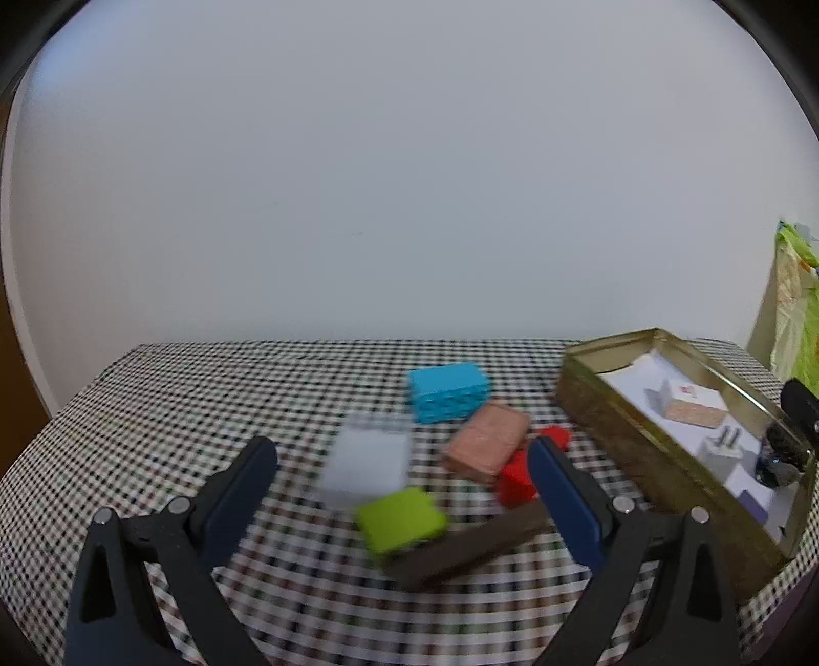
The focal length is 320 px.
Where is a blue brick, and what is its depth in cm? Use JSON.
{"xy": [448, 392], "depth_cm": 24.9}
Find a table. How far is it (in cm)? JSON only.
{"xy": [179, 389], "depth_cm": 31.2}
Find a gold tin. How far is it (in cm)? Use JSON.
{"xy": [614, 425], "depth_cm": 19.3}
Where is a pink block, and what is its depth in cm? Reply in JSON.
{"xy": [487, 443], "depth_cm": 20.9}
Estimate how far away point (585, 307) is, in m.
0.37
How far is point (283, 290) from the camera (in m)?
0.39
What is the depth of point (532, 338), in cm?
39.5
